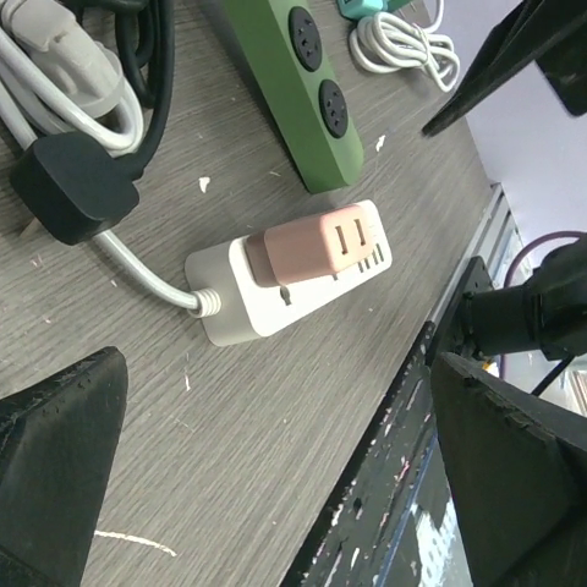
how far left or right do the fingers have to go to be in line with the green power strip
right: 18 mm
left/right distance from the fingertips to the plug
right: 16 mm
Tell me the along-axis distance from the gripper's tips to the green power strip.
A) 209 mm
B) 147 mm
A)
